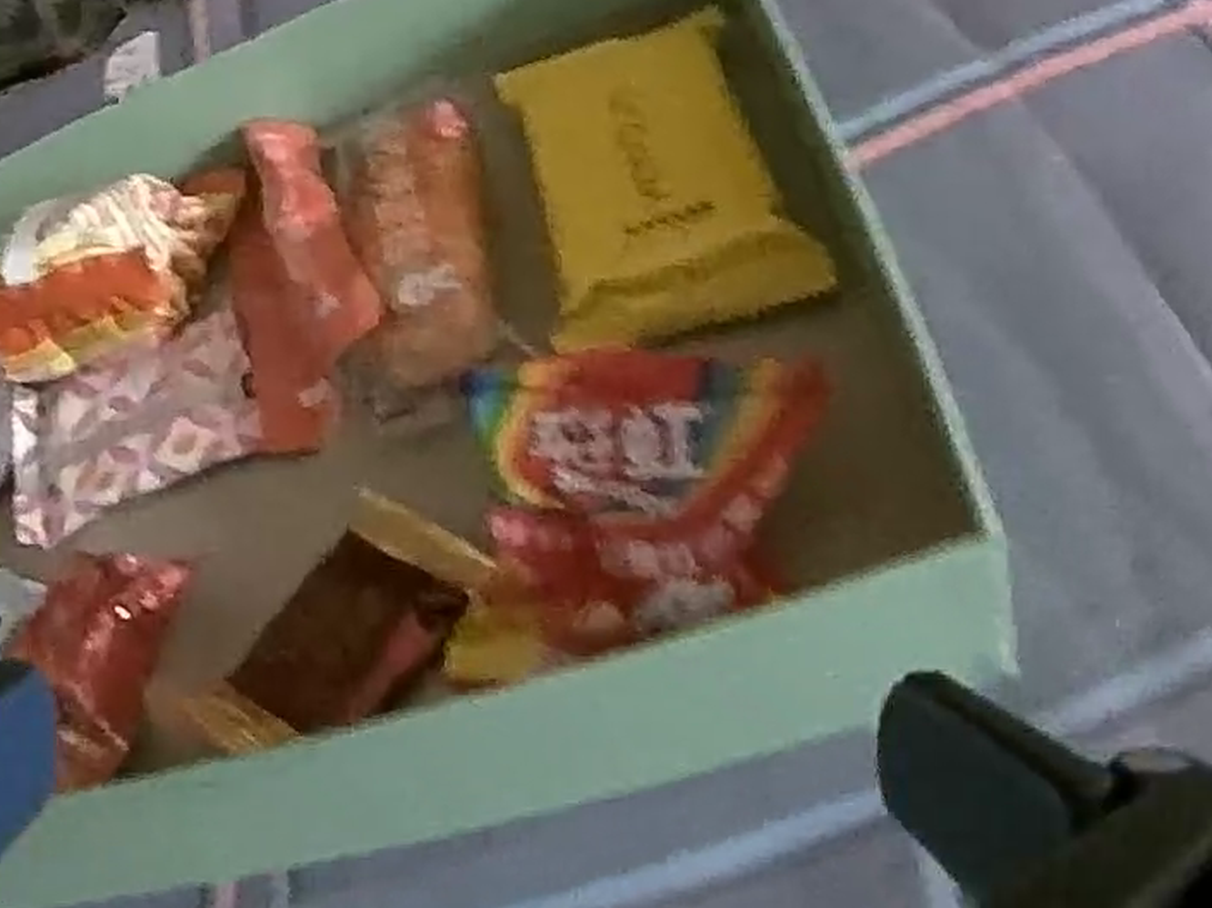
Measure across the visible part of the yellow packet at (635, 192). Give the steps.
Actual span ≈ 6.1 cm
Edges: (540, 221), (764, 155)
Span in the image = √((764 − 540)² + (221 − 155)²) = 234 px
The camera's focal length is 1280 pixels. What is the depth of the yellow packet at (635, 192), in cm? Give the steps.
Depth = focal length × actual span / span in the image = 1280 × 6.1 / 234 = 33.4 cm
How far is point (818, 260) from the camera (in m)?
0.301
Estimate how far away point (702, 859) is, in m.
0.244
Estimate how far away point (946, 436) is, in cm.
21.7
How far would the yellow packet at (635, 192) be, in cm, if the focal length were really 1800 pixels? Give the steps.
Depth = focal length × actual span / span in the image = 1800 × 6.1 / 234 = 46.9 cm
